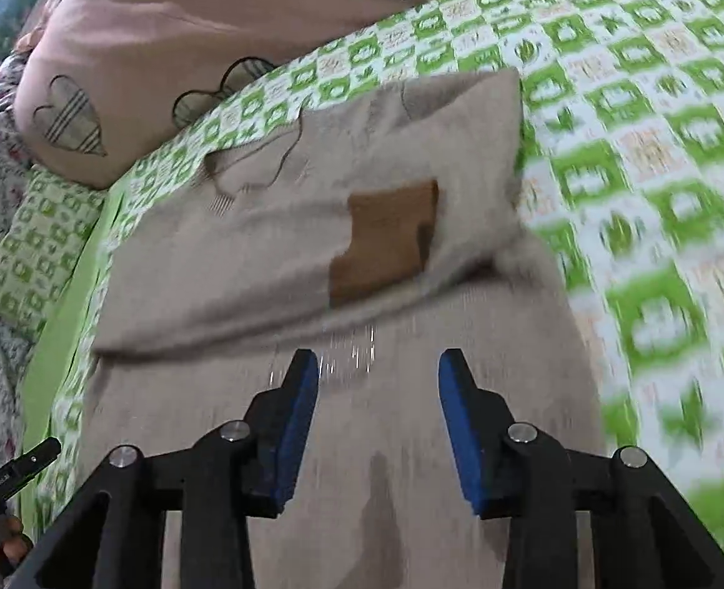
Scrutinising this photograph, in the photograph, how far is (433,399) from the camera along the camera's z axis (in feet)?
0.562

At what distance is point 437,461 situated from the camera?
0.153m

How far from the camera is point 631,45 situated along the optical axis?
185 millimetres

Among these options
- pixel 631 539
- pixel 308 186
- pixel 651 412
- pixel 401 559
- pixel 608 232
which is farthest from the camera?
pixel 308 186

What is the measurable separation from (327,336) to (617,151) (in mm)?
199

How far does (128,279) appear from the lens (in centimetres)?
36.9

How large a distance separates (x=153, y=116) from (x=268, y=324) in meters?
0.492

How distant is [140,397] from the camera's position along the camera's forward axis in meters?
0.297

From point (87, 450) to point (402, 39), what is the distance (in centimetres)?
55.5

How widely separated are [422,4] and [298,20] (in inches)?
6.18

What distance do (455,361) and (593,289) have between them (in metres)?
0.087

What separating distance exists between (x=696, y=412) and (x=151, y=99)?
0.692 m

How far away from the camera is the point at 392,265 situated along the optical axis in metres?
0.211

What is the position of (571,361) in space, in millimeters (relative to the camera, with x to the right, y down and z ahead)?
(84, 28, 138)

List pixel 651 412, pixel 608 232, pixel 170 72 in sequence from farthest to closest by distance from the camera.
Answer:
pixel 170 72 > pixel 608 232 > pixel 651 412

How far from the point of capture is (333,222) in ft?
0.854

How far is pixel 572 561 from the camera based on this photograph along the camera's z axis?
0.045 metres

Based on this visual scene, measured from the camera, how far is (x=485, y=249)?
175 mm

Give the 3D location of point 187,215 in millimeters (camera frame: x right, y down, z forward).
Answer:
(-199, -86, 401)

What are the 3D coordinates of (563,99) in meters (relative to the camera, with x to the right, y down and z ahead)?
(0.134, -0.128, 0.209)

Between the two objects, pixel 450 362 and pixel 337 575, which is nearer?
pixel 450 362

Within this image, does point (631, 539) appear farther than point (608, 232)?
No

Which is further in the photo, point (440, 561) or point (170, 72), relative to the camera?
point (170, 72)
